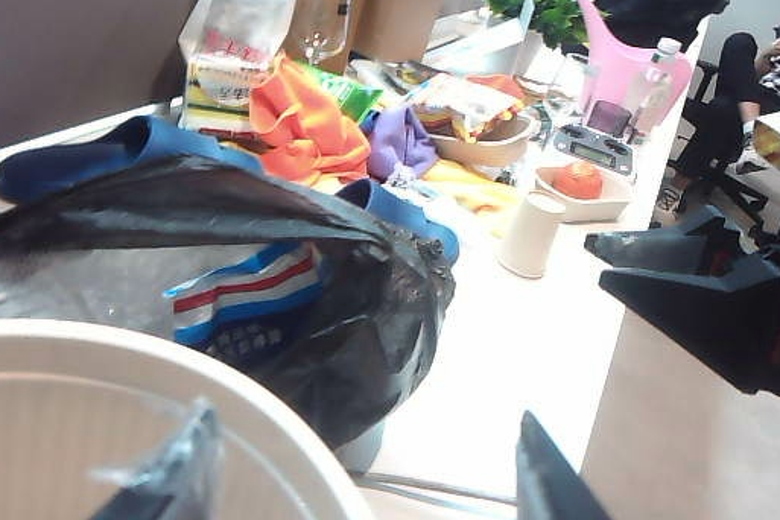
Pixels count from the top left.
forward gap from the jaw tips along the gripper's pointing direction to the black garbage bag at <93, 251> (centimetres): 26.3
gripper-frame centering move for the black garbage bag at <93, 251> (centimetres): 19.2 to the left, then 16.5 down
